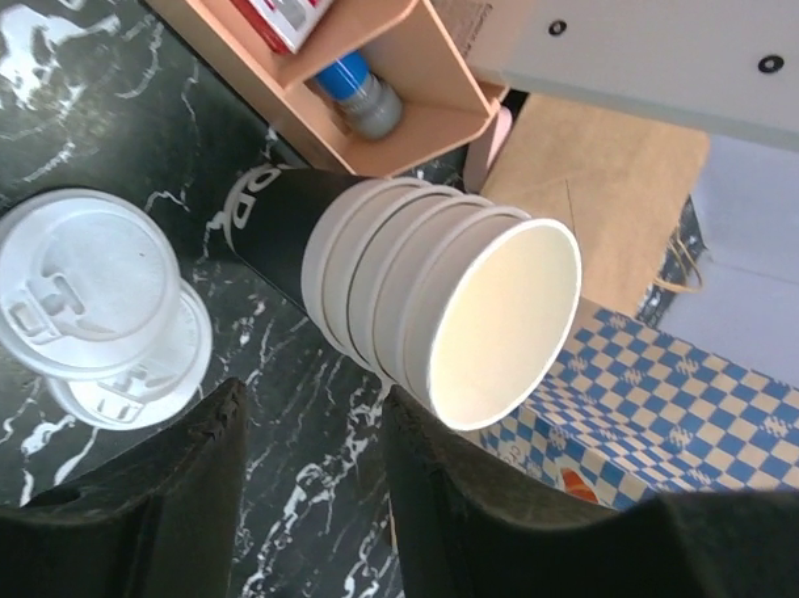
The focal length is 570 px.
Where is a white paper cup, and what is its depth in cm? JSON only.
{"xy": [492, 308], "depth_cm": 22.3}
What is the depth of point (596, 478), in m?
0.315
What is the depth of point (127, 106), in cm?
27.0
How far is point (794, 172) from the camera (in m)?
0.601
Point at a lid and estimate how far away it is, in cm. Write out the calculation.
Pixel: (79, 278)
Endpoints: (8, 213), (146, 351)
Apparent size = √((146 - 8)² + (351 - 213)²) = 195 px
True size ≈ 8.4 cm
Distance = focal length × true size / apparent size = 570 × 8.4 / 195 = 24.6 cm
